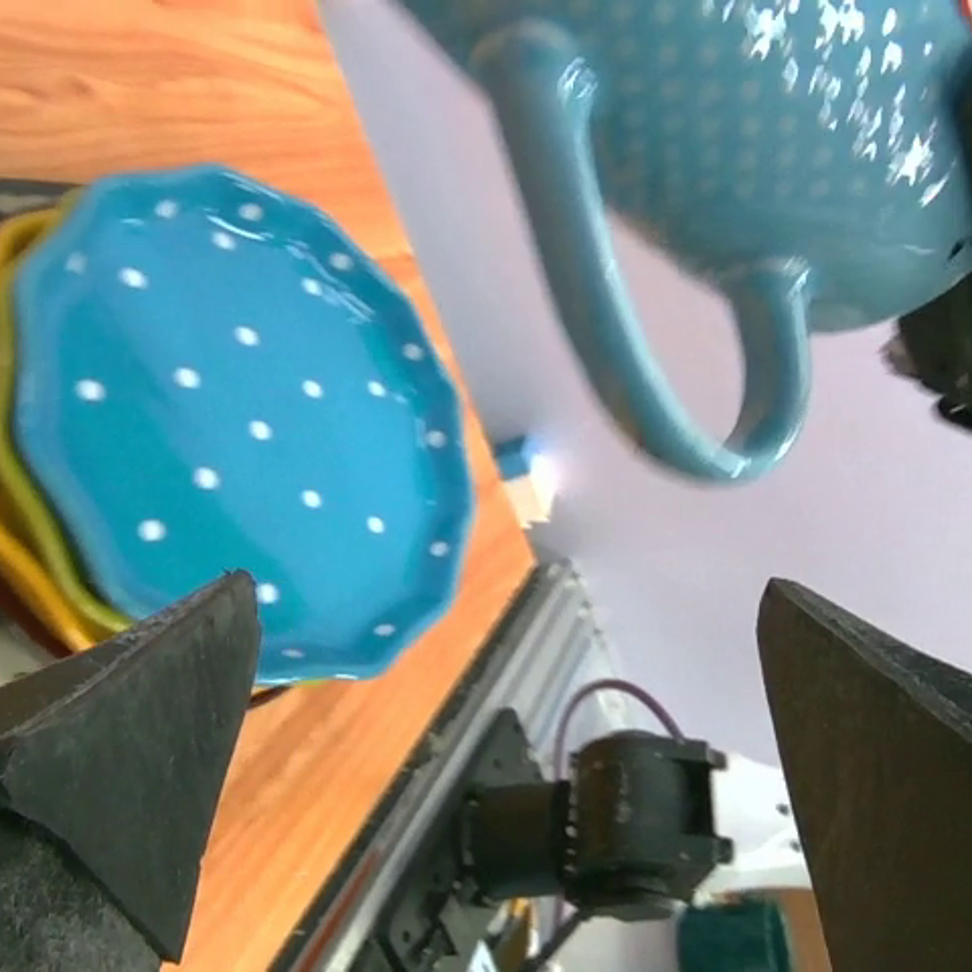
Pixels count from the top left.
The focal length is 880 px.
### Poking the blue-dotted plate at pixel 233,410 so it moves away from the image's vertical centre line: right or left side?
Right.

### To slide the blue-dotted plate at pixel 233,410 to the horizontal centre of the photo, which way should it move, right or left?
Right.

